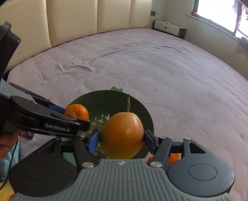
- For a two-finger grasp, how wide is the pear near (122, 136)? Roughly is fine.
- About 5 cm.
- Where along the depth axis is the pear near (122, 136), counting from the camera? Roughly is fine.
- About 12 cm.
